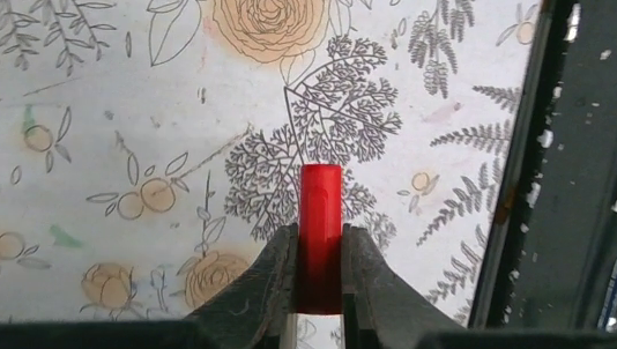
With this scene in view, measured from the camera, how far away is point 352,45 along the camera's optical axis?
0.597ft

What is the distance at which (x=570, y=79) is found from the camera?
0.205m

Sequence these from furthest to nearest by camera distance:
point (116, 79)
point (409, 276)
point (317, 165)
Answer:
point (409, 276)
point (116, 79)
point (317, 165)

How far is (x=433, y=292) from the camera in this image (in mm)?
218

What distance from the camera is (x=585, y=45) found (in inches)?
7.98

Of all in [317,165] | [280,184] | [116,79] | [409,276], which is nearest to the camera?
[317,165]

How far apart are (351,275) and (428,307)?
0.020 metres

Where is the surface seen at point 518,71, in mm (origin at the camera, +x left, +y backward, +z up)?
(-86, -200, 43)

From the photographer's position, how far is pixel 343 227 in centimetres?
13.5

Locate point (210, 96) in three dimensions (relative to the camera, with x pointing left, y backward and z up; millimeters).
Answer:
(34, -176, 27)

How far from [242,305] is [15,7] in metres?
0.129

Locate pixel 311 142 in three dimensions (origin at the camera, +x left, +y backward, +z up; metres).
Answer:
(-0.001, -0.188, 0.012)

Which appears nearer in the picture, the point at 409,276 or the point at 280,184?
the point at 280,184

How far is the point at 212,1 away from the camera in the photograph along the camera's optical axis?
0.551 ft

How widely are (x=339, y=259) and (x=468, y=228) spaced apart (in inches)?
4.26

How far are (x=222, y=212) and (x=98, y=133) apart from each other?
5.0cm

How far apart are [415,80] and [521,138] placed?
0.057 metres

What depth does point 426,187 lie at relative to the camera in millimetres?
204

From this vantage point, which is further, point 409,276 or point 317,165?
point 409,276

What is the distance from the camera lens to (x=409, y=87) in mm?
191

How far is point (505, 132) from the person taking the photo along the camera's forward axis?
8.10 inches

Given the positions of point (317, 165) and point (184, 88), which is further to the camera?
point (184, 88)

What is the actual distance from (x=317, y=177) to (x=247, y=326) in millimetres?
58
